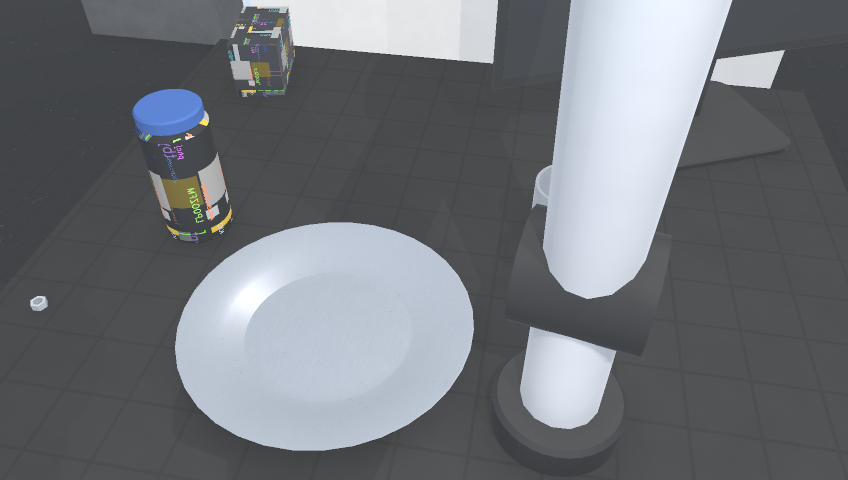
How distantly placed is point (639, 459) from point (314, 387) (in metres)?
0.269

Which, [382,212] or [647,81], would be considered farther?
[382,212]

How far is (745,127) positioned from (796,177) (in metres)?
0.096

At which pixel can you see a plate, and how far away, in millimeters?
[324, 336], 623 millimeters

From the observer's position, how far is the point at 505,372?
556 mm

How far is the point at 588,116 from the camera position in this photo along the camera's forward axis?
30.5cm

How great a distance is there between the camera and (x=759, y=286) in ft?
2.218

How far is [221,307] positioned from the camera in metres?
0.636

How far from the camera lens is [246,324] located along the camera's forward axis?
63.2cm

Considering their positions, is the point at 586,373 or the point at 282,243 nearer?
the point at 586,373

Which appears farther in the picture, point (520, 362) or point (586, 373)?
point (520, 362)

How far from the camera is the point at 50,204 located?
1709mm

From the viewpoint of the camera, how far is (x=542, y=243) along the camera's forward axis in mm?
425

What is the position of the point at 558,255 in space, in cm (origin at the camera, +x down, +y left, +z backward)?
(0.9, -7.8, -40.0)

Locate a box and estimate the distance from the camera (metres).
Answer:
(262, 51), 0.890 metres

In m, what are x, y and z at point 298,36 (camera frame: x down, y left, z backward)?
(-0.359, 0.221, -1.213)

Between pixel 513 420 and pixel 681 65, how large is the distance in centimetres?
32.7

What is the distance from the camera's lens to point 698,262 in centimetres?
70.1

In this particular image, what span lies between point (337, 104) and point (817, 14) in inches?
23.53
